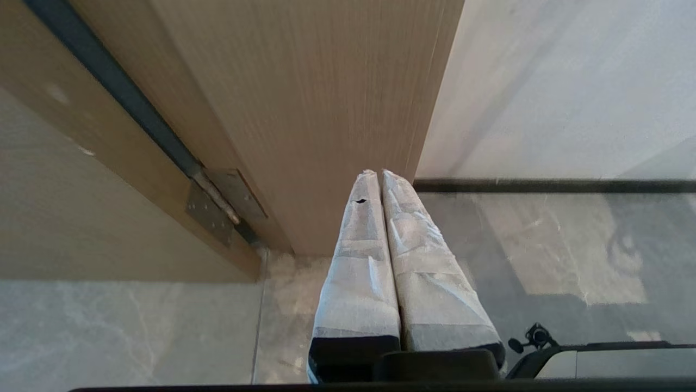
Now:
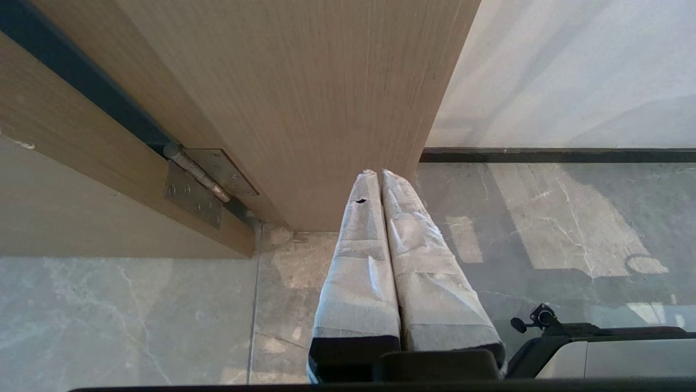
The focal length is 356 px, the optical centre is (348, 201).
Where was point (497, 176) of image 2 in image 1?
[491, 206]
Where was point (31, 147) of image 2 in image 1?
[92, 153]
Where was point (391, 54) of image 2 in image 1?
[384, 81]
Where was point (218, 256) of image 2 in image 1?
[225, 278]
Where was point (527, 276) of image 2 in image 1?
[523, 301]
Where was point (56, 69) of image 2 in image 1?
[112, 94]
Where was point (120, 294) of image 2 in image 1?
[128, 317]
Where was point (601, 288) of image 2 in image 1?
[596, 313]
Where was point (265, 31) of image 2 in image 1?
[284, 62]
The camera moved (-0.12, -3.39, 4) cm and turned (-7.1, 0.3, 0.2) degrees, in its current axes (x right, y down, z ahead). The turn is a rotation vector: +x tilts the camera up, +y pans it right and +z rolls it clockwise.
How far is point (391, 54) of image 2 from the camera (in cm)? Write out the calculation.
Match in image 1: (384, 81)
Lens distortion: small
Without the rotation = (384, 81) rotated by (7.1, -0.3, -0.2) degrees = (383, 29)
Parallax in y = 29 - 54 = -25 px
Pixels from centre = 29 - 201 = -172 px
Depth = (focal length * move down - pixels from centre * move ahead) / parallax = (356 * (-3.39) - (-172) * 4) / (-25) = (-1206.84 - (-688)) / (-25) = -518.84 / (-25) = 20.8 cm
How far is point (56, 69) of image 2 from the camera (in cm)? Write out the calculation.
Match in image 1: (112, 94)
Lens distortion: small
Without the rotation = (112, 94) rotated by (7.1, -0.3, -0.2) degrees = (98, 44)
Parallax in x = 98 - 56 = 42 px
Pixels from centre = 98 - 348 = -250 px
Depth = (focal length * move right - pixels from centre * move ahead) / parallax = (356 * (-0.12) - (-250) * 4) / 42 = (-42.72 - (-1000)) / 42 = 957.28 / 42 = 22.8 cm
